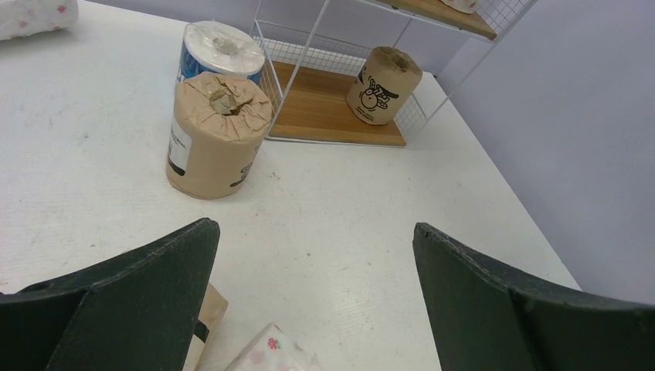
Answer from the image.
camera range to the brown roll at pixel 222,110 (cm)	38
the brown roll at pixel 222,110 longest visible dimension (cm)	15
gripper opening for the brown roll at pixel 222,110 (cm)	10
